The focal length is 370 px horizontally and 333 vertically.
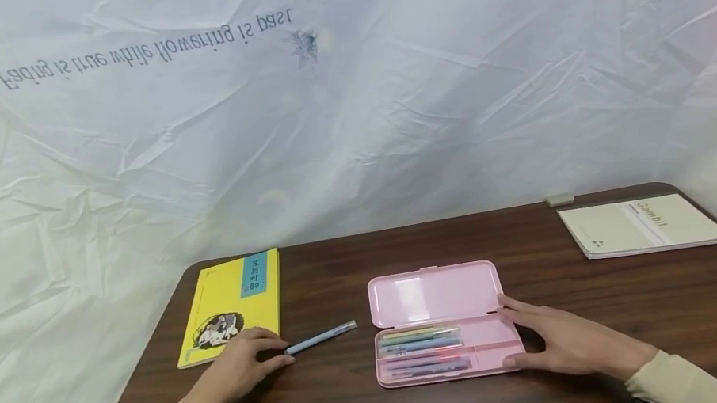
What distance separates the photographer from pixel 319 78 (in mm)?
570

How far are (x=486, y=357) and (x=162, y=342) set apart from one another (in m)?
0.541

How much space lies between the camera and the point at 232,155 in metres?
0.616

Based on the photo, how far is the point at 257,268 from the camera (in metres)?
0.734

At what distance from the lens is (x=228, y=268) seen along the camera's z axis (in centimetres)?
76.0

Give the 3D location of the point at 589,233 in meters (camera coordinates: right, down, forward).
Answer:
(0.391, 0.060, 0.592)

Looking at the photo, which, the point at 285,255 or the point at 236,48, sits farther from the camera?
the point at 285,255

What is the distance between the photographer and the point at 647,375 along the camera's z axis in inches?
12.56

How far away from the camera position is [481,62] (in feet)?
1.681

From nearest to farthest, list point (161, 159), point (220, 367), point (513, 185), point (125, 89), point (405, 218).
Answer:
point (220, 367) → point (125, 89) → point (161, 159) → point (513, 185) → point (405, 218)

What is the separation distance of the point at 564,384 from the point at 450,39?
1.671 feet

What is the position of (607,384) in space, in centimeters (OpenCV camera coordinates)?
(30.2, 24.7, 40.7)

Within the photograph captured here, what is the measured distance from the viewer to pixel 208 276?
2.484ft

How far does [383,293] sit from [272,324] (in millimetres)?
197

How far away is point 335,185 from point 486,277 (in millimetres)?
316

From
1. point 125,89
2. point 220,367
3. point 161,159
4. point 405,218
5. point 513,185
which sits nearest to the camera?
point 220,367

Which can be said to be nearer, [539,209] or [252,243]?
[539,209]

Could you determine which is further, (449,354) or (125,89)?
(125,89)

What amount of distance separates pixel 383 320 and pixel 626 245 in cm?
41.1

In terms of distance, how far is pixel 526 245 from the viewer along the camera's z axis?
2.013ft

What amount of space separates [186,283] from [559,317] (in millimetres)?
686

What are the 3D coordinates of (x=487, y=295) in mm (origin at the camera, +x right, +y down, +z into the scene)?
(191, 154, 518)

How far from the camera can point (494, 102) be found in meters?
0.562
